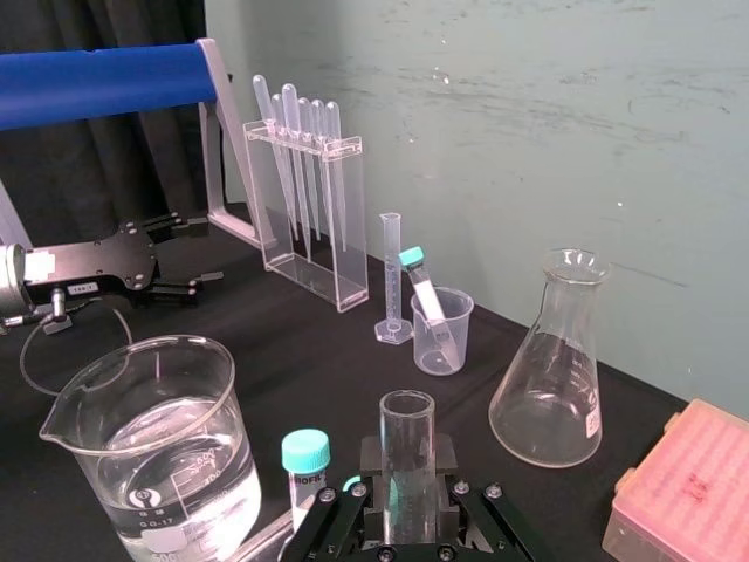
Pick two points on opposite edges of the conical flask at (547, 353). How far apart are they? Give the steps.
Actual span ≈ 15.5 cm
Endpoints: (542, 464), (553, 250)
Span in pixels = √((553 - 542)² + (464 - 250)²) = 214 px
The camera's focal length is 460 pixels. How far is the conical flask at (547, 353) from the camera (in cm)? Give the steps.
Depth = focal length × actual span / span in pixels = 460 × 15.5 / 214 = 33.3 cm
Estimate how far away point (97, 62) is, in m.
0.494
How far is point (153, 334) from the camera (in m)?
0.493
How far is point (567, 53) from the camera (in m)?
0.590
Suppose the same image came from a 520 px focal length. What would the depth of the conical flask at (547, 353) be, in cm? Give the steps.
Depth = focal length × actual span / span in pixels = 520 × 15.5 / 214 = 37.7 cm
